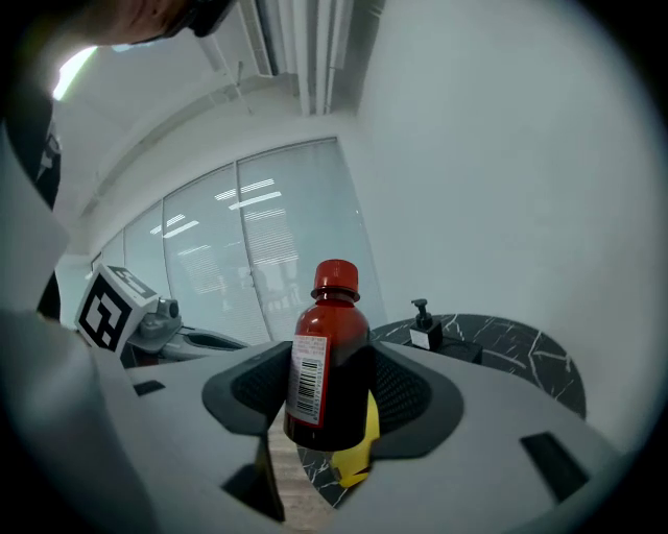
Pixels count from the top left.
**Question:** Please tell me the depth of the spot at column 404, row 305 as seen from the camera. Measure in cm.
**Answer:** 113.8 centimeters

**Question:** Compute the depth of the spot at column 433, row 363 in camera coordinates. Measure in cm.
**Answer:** 6.1 centimeters

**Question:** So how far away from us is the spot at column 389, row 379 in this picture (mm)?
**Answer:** 73 millimeters

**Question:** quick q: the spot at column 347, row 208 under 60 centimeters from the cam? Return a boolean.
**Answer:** False

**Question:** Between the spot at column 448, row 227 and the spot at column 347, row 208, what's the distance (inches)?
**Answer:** 35.3 inches

